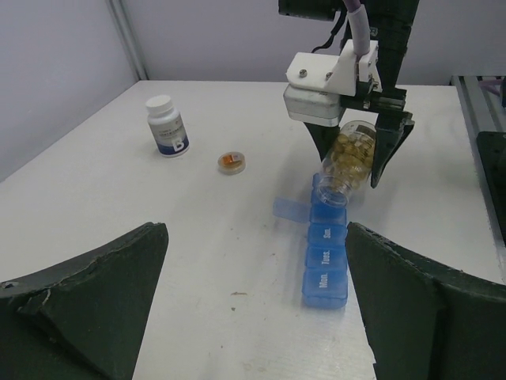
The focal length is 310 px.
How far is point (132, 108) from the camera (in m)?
0.661
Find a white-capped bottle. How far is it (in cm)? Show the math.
Location: (167, 126)
Opposite edges: (156, 95), (176, 155)
Span in the image = √((176 − 156)² + (155 − 95)²) = 63 px
True span ≈ 9.4 cm
Distance from the camera = focal length × true span / span in the image = 310 × 9.4 / 63 = 46.3 cm
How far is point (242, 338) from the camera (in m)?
0.272
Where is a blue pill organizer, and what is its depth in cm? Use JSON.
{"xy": [326, 262], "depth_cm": 29.2}
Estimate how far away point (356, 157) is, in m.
0.329
